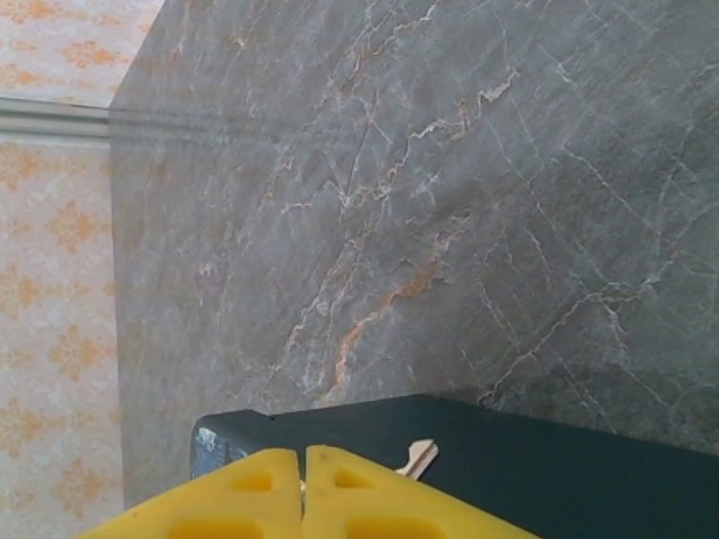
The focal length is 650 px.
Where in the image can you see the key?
(418,459)

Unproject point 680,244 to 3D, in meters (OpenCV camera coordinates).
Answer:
(0.067, -0.006, 0.140)

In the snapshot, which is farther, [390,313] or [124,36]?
[124,36]

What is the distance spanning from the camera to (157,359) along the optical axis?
1.652ft

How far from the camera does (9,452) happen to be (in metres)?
0.638

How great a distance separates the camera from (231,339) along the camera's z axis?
1.190ft

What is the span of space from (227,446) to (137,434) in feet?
1.458

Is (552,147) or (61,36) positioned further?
(61,36)

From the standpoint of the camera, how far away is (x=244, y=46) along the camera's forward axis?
13.39 inches

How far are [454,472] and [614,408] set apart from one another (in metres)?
0.043

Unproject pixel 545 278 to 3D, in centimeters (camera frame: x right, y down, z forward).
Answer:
(4.8, 0.2, 17.1)

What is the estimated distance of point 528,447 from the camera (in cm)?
15.4

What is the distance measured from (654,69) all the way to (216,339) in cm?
29.7

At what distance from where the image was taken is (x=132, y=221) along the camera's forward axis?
573mm

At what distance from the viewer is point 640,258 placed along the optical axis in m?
0.148

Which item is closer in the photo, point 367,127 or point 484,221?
point 484,221

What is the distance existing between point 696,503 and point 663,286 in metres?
0.046

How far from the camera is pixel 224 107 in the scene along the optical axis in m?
0.367
